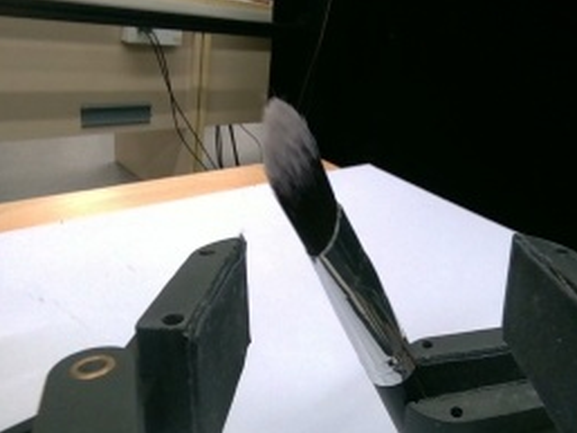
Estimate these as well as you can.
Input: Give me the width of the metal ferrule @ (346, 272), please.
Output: 1.0 cm
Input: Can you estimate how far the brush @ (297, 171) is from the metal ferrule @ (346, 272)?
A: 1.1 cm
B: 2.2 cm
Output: B: 2.2 cm
